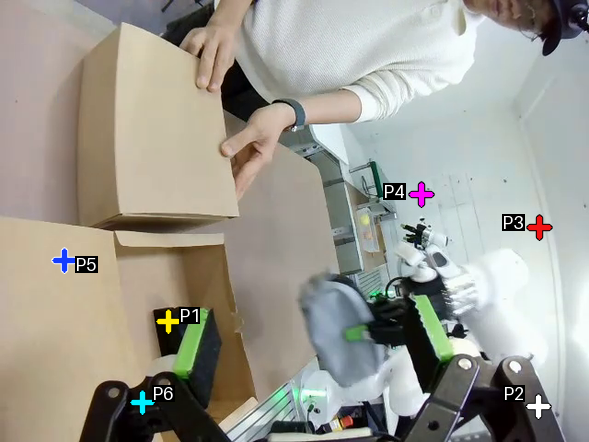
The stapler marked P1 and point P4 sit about 334.9 centimeters from each other.
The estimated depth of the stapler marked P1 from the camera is 39.3 centimeters.
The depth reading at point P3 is 283.1 centimeters.
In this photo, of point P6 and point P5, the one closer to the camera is point P6.
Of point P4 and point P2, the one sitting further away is point P4.
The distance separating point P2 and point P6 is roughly 11.7 centimeters.
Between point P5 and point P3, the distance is 379.1 centimeters.
